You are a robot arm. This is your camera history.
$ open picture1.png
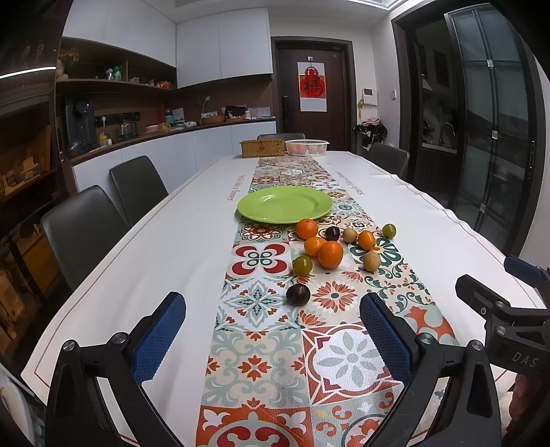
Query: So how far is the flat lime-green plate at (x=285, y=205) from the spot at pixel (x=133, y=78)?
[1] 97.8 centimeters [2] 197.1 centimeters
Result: 2
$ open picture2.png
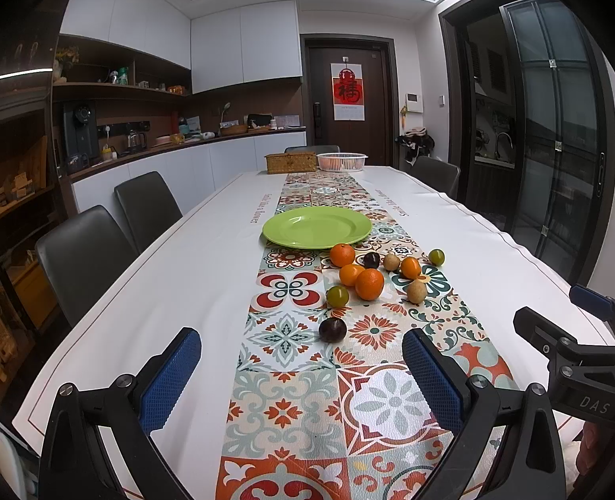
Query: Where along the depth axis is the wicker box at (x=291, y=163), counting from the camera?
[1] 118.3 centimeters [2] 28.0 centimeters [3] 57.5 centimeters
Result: 1
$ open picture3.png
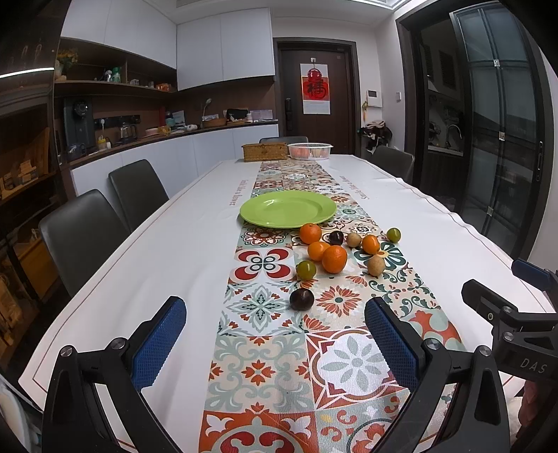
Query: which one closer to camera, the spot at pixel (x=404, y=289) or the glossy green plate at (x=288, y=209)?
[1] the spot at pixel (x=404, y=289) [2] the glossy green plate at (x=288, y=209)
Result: 1
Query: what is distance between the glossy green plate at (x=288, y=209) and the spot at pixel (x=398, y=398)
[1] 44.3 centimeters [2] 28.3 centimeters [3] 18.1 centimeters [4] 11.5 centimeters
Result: 1
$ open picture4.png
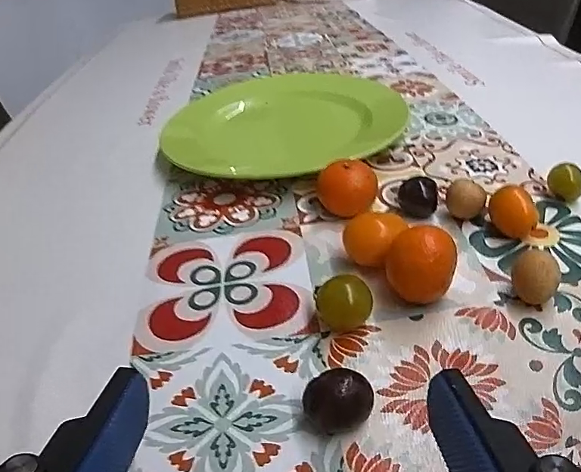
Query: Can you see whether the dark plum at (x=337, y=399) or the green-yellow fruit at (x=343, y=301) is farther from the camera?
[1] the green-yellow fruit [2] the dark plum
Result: 1
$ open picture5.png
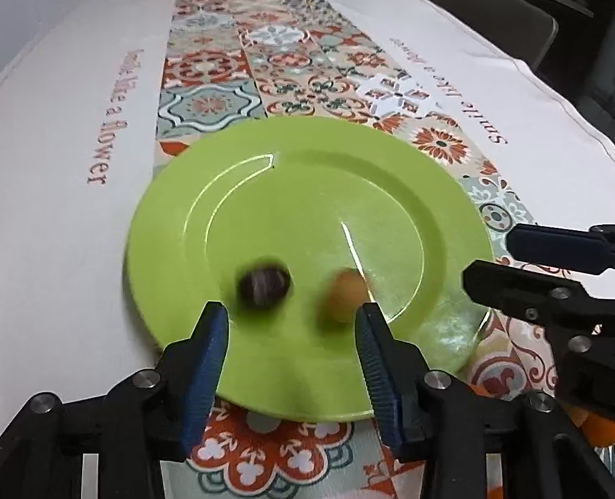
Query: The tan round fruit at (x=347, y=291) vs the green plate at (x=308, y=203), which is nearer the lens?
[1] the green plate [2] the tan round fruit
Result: 2
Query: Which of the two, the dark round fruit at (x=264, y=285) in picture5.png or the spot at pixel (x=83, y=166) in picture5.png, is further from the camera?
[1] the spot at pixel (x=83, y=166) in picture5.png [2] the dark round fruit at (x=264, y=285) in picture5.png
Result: 1
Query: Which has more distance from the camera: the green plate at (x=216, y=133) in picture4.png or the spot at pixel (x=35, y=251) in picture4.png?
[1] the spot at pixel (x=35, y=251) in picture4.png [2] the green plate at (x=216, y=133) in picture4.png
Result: 2
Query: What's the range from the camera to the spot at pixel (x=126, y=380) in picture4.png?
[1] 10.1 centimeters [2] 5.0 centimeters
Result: 1
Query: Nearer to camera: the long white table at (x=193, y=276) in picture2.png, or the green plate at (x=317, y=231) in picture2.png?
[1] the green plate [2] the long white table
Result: 2
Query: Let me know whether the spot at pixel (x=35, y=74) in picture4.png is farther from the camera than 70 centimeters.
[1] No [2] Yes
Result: 2
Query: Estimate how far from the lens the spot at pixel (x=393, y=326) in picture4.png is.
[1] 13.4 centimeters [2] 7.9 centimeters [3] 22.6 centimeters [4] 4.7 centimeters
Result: 3
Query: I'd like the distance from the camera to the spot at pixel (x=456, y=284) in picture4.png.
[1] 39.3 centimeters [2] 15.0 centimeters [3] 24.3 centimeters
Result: 3
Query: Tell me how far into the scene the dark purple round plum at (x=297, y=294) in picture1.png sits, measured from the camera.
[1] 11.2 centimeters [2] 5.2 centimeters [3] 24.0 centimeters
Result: 3
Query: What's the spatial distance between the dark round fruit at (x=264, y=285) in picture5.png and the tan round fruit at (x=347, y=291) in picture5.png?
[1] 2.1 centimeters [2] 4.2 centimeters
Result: 2
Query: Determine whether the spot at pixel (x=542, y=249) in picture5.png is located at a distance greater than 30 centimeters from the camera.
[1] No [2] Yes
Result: 1
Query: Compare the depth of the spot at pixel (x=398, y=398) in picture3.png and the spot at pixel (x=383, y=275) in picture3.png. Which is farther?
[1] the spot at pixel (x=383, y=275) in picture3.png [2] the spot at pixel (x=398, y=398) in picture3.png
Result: 1
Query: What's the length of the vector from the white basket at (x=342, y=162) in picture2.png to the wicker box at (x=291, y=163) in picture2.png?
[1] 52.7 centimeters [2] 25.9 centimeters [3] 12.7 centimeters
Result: 2
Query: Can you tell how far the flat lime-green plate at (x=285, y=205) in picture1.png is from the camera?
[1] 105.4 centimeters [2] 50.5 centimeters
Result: 2
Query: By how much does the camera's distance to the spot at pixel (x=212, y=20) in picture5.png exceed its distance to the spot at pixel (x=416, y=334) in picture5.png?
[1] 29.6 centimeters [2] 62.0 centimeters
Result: 1
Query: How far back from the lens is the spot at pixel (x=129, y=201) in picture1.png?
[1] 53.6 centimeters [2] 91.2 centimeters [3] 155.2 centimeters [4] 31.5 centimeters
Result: 2
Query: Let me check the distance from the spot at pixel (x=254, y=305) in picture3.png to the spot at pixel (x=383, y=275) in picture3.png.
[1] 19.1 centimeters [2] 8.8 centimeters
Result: 1
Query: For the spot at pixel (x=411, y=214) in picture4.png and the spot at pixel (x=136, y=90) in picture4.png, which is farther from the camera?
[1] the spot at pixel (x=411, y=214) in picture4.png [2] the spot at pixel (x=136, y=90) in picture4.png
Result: 2
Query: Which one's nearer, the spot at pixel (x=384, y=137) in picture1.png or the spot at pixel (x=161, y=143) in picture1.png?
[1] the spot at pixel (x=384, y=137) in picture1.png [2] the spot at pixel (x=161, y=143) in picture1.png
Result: 2
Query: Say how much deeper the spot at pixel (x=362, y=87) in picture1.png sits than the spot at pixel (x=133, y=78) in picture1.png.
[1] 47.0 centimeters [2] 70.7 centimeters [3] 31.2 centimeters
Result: 2
